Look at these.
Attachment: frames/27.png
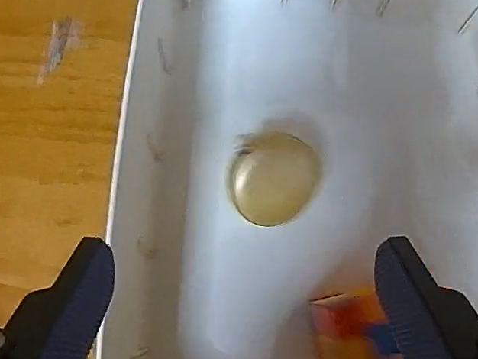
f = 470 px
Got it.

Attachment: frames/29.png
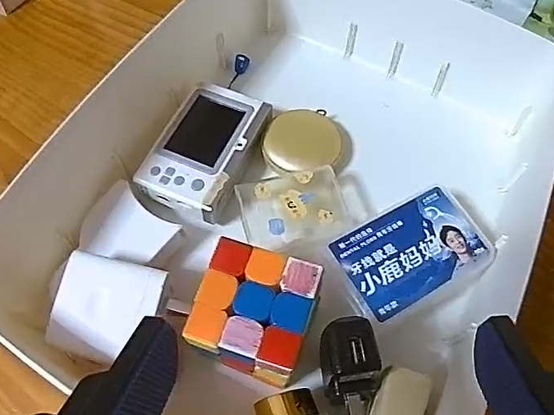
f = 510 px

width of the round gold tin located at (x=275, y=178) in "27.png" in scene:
51 millimeters.
